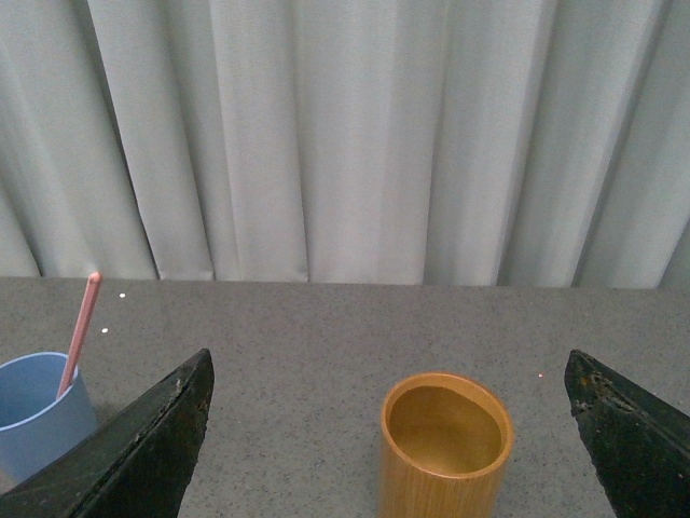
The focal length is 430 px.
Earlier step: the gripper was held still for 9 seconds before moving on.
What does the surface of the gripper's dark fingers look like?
A woven, criss-cross texture.
please estimate depth for the surface at (264, 472)
I need it in cm. Number only.
37.5
whether the surface at (516, 469) is farther from the viewer than the surface at (174, 263)
No.
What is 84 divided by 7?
12
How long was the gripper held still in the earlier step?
It was held still for 9 seconds.
Give me the depth of the surface at (337, 221). I need it in cm. Number only.
60.0
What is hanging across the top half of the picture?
A pale grey curtain.
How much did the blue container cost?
The photo can't tell.
Out of the surface at (525, 422) and the holder at pixel (444, 445), which one is the farther away?
surface at (525, 422)
